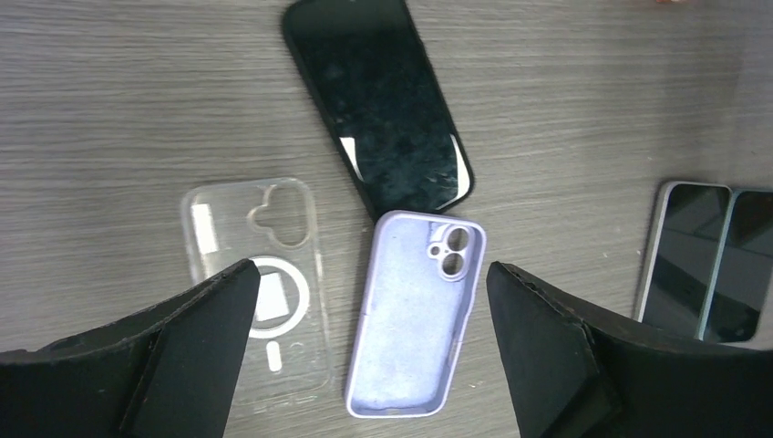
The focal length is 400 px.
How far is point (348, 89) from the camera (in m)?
0.237
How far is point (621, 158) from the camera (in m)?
0.310
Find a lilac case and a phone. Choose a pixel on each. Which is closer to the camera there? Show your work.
Lilac case: at (419, 286), depth: about 27.3 cm
Phone: at (355, 46), depth: about 23.4 cm
Comparison: 23.4 < 27.3
Closer to the camera: phone
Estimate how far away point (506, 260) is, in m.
0.299
